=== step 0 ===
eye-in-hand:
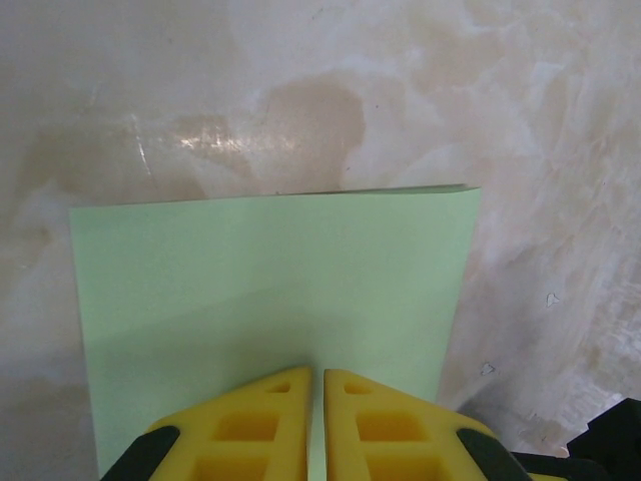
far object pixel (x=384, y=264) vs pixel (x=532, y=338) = pixel (x=532, y=338)
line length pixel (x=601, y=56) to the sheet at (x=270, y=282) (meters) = 0.152
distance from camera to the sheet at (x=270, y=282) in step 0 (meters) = 0.079
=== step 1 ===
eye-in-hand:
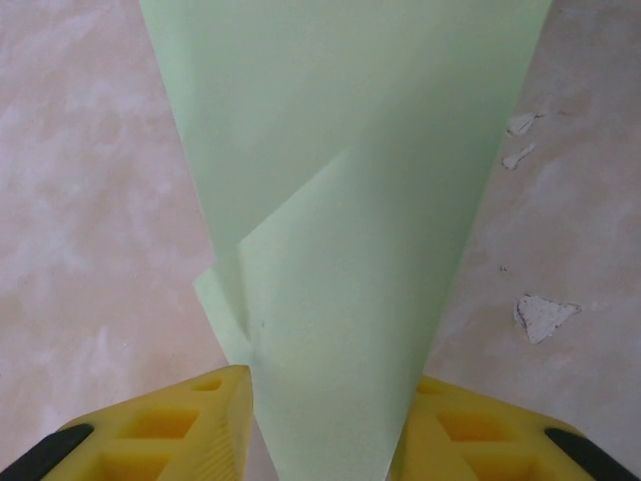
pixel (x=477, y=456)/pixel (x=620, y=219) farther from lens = pixel (x=620, y=219)
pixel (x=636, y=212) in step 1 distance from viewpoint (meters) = 0.111
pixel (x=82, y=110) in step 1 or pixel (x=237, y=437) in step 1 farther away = pixel (x=82, y=110) in step 1
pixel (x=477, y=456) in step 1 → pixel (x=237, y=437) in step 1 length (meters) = 0.049
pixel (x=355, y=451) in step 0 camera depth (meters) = 0.058
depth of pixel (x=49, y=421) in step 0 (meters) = 0.061
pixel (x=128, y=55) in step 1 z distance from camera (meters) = 0.140
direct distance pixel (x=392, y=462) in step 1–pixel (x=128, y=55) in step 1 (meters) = 0.152
